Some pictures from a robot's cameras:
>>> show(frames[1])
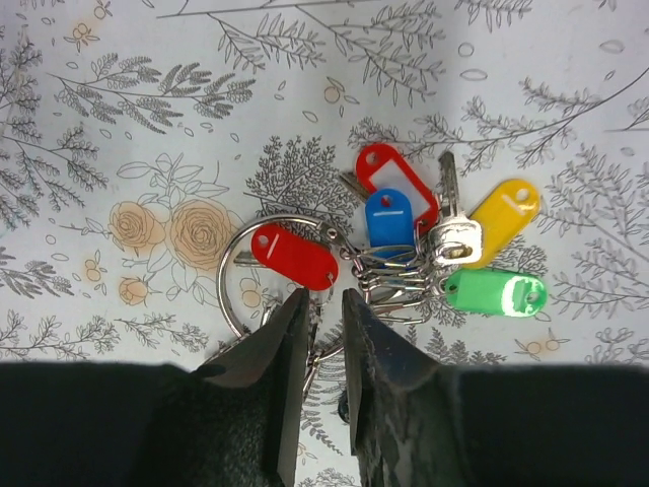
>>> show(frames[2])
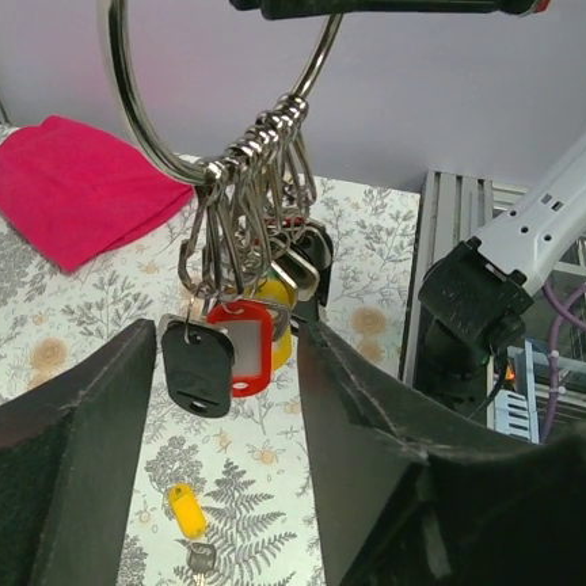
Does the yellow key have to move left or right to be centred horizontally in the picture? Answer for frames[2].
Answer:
right
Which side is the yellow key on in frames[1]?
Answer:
right
